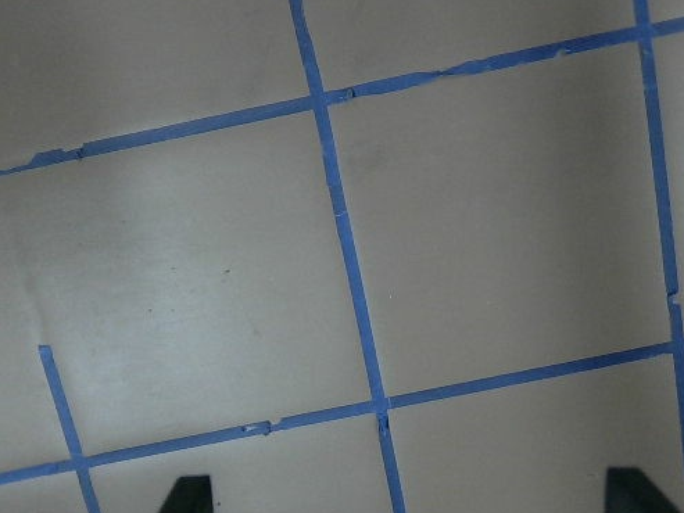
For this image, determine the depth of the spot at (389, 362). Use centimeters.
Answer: About 50.6 cm
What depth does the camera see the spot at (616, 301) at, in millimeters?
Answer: About 494 mm
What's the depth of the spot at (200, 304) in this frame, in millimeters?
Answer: About 500 mm
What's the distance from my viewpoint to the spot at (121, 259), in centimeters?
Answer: About 49.4 cm
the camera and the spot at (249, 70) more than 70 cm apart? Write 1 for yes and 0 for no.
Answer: 0
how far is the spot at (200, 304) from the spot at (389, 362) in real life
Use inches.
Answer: About 6.0 in
